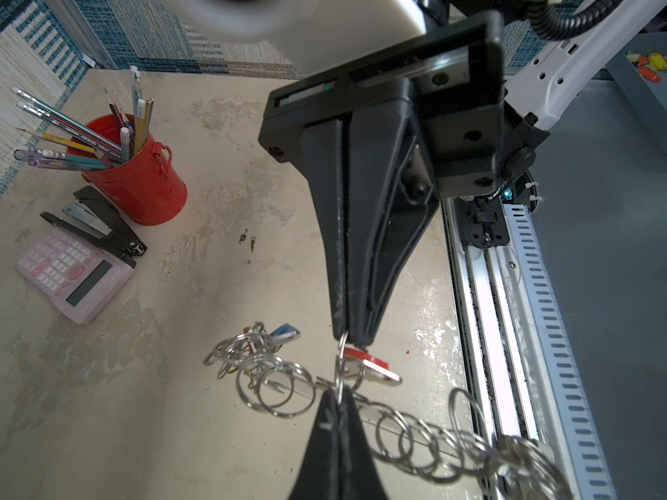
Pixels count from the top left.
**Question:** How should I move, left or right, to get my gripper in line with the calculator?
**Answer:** left

